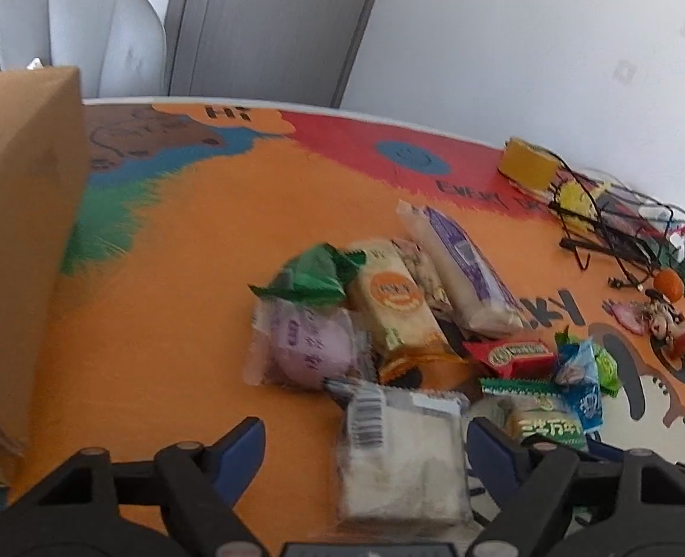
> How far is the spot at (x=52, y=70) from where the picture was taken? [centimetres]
19.3 centimetres
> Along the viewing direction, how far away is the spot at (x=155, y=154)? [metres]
0.354 metres
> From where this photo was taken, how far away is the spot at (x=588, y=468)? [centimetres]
8.3 centimetres
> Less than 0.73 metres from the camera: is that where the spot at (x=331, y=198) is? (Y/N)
Y
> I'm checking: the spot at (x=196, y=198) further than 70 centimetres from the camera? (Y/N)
N
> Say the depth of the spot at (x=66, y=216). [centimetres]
19.7 centimetres
